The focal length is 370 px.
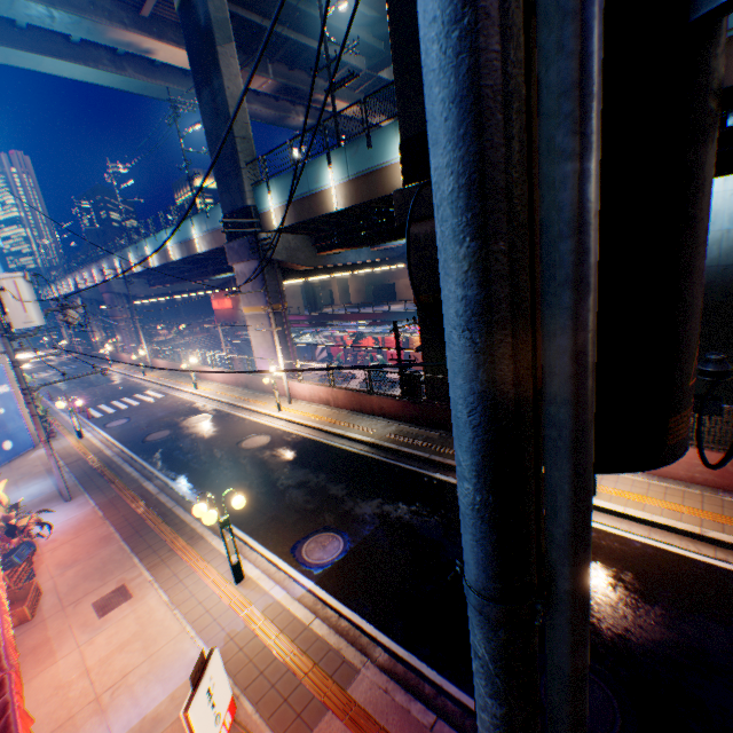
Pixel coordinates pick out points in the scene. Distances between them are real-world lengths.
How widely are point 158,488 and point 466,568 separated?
14.6 m

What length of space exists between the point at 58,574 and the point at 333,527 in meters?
7.09

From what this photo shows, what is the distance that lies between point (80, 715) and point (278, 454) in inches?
356

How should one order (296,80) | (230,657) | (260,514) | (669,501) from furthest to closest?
1. (296,80)
2. (260,514)
3. (669,501)
4. (230,657)

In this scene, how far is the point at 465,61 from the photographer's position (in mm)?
704

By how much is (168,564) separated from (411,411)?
9490 millimetres

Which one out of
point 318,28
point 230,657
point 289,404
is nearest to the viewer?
point 230,657

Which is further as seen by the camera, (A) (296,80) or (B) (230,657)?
(A) (296,80)

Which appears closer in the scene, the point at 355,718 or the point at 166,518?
the point at 355,718

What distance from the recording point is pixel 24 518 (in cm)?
1032

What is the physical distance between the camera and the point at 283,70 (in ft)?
106

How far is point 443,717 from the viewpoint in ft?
18.1

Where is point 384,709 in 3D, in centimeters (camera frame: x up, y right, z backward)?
(-520, 27, -555)

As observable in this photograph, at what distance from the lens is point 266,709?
578cm

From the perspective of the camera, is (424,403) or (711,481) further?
(424,403)

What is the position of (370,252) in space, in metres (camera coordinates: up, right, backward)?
(8.76, 0.31, -28.19)

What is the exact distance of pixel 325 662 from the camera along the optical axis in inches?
250

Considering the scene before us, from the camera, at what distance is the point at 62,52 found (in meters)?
25.3

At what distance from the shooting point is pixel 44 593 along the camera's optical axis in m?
8.83

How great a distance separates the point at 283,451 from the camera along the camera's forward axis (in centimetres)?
1489

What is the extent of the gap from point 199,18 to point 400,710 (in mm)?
28874

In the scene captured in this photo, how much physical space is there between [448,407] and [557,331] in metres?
13.3

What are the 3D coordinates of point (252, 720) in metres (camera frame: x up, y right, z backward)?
(-5.47, -1.76, -5.65)
